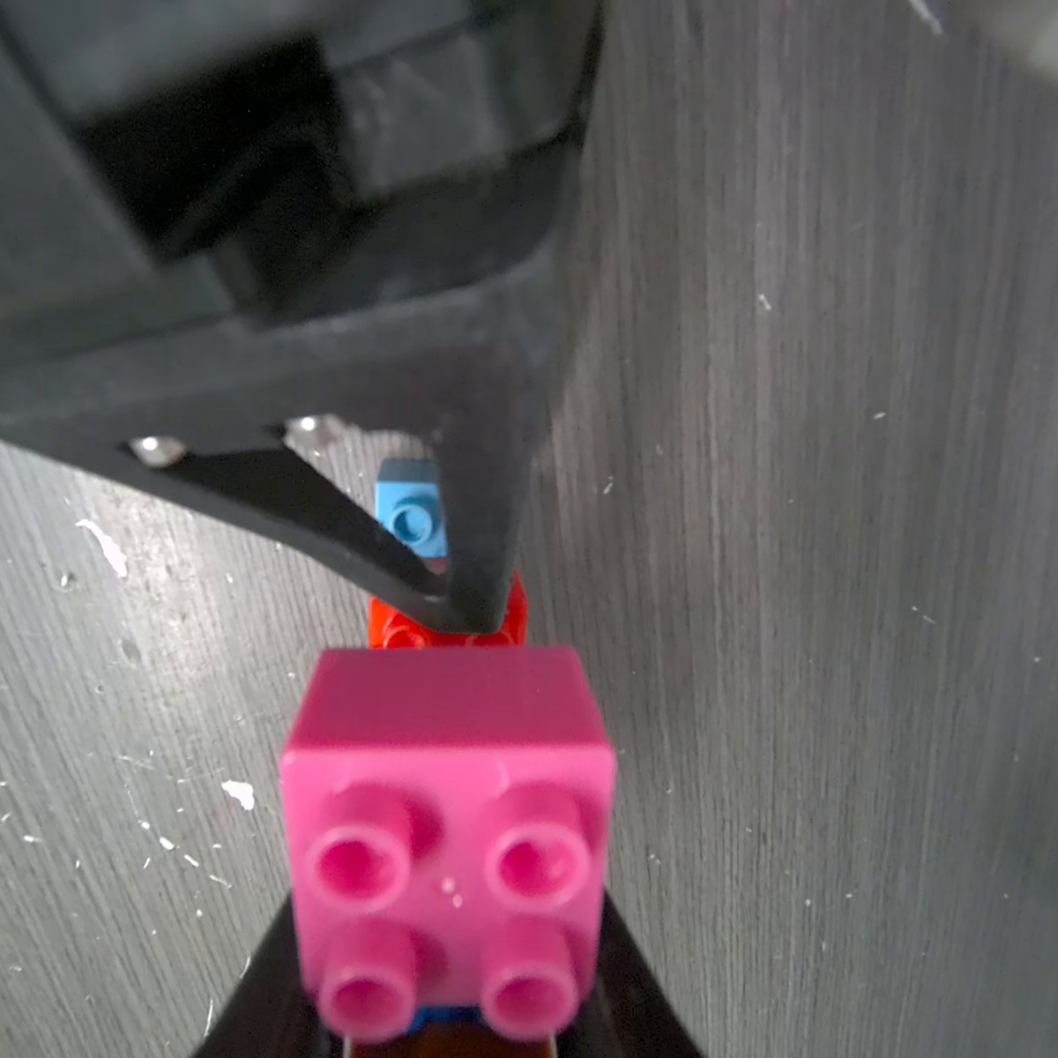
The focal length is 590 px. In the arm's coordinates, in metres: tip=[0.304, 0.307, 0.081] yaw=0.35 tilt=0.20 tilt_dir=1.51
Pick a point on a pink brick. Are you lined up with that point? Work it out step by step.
Pink brick: at (444, 765)
Going straight down, the gripper lands at: (456, 657)
Gap right in the image ≈ -0.005 m
Gap up in the image ≈ 0.039 m, after correcting for the viewing angle (in raw pixels, the point is below the landing spot)
Image right, in the arm's axes = (cos(yaw), sin(yaw)) = (cos(0.35), sin(0.35)) = (0.939, 0.343)
Image up, in the arm's axes = (-sin(yaw), cos(yaw)) = (-0.343, 0.939)
Move = gap right * image right + gap up * image up = -0.005 * (0.939, 0.343) + 0.039 * (-0.343, 0.939) = (-0.018, 0.035) m
New position = tip + move = (0.304, 0.307) + (-0.018, 0.035) = (0.286, 0.342) m
Distance to move = sqrt((-0.018)^2 + 0.035^2) = 0.039 m
Lined up (within 0.02 m)? 0.039 >= 0.02, so no
